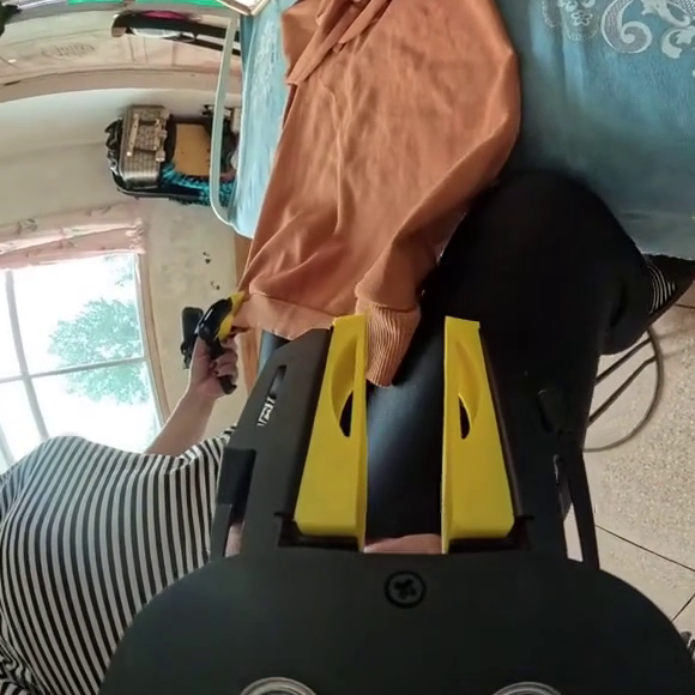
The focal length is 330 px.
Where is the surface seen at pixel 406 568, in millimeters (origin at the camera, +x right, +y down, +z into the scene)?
(8, 37, 48)

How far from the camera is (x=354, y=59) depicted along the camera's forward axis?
35.5cm

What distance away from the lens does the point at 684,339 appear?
0.432 meters

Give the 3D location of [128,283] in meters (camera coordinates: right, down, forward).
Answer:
(-2.094, -0.565, 2.824)

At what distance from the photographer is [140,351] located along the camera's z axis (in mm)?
3083

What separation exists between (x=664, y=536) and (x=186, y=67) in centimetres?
298.7

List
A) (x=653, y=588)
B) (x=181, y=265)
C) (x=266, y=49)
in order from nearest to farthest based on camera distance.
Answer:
(x=653, y=588), (x=266, y=49), (x=181, y=265)

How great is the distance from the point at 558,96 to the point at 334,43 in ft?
1.308

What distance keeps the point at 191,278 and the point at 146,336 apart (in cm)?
70.0

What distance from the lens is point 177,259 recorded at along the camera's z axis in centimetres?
283.3

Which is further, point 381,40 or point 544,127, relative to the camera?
point 381,40

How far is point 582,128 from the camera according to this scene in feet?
0.546

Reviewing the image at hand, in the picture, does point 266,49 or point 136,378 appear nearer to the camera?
point 266,49

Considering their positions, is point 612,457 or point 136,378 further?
point 136,378

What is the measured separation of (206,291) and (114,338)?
1.085 metres

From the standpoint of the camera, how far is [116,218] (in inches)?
97.42

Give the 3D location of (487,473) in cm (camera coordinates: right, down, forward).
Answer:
(3.0, 2.8, 6.7)

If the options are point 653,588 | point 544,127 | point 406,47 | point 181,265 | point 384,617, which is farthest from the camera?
point 181,265

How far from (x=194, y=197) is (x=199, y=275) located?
0.789 metres

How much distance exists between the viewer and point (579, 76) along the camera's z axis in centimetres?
15.4

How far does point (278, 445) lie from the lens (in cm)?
7.9

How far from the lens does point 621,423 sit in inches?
23.07

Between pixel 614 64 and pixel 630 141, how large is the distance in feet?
0.211
